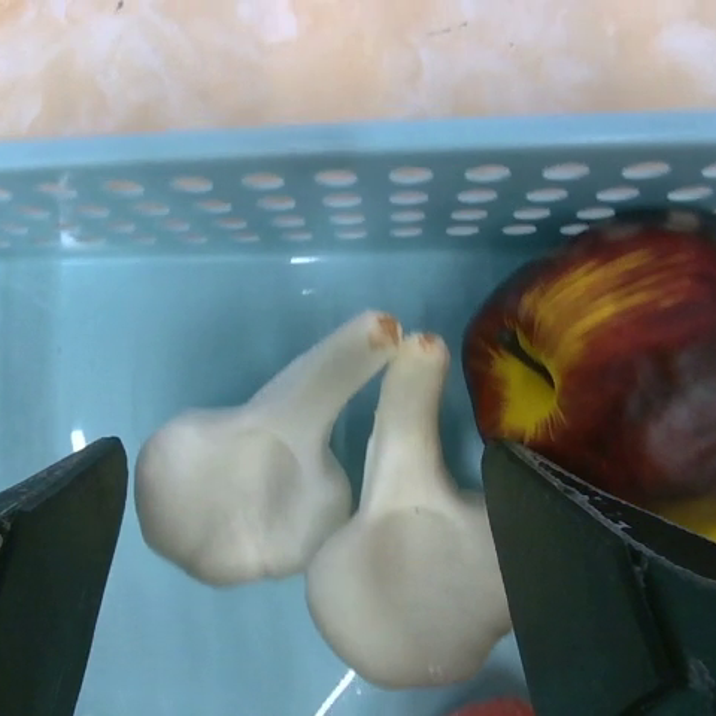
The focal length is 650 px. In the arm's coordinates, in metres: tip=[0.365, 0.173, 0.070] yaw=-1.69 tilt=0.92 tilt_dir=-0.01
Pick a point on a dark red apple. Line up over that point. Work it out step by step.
Dark red apple: at (661, 349)
Where the gripper would land: (320, 441)
Gap right in the picture: about 0.072 m
Gap up in the picture: about 0.023 m
Picture right, in the arm's axes = (cos(yaw), sin(yaw)) = (cos(-1.69), sin(-1.69)) = (-0.119, -0.993)
Picture up, in the arm's axes = (-sin(yaw), cos(yaw)) = (0.993, -0.119)
Move = gap right * picture right + gap up * picture up = 0.072 * (-0.119, -0.993) + 0.023 * (0.993, -0.119) = (0.014, -0.074) m
Target = tip + move = (0.365, 0.173) + (0.014, -0.074) = (0.379, 0.099) m
Length of the move = sqrt(0.014^2 + (-0.074)^2) = 0.075 m
Lined up already (within 0.02 m)? 0.075 >= 0.02, so no
